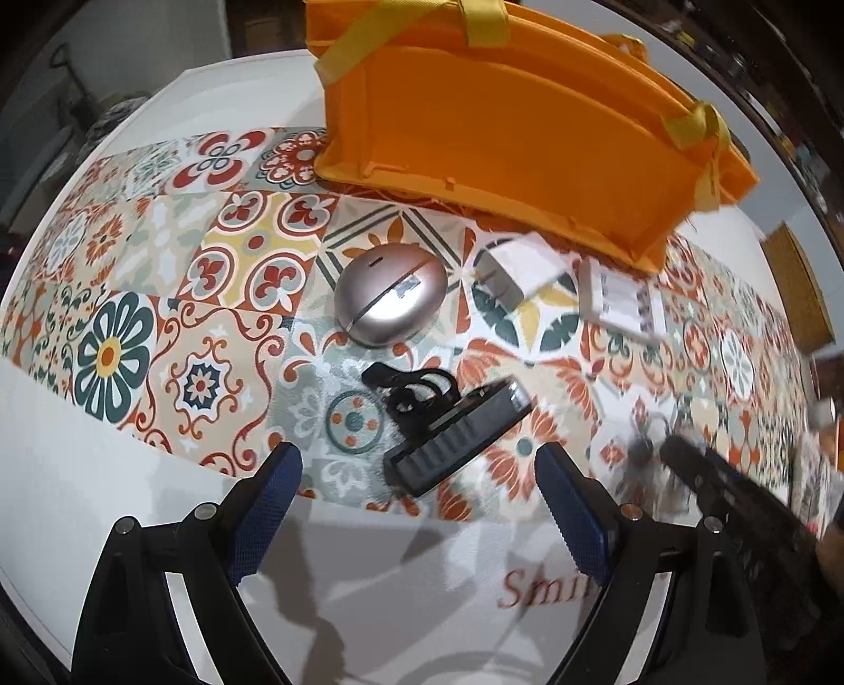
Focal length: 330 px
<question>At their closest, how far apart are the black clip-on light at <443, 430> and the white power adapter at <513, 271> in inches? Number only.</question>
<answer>2.0</answer>
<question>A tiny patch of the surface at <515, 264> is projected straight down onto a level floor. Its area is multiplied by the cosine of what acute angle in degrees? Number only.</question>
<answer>1</answer>
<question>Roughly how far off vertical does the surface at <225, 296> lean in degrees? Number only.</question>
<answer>90</answer>
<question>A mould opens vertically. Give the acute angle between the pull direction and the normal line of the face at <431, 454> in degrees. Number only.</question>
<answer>5</answer>
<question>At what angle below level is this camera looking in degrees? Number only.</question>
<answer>67</answer>
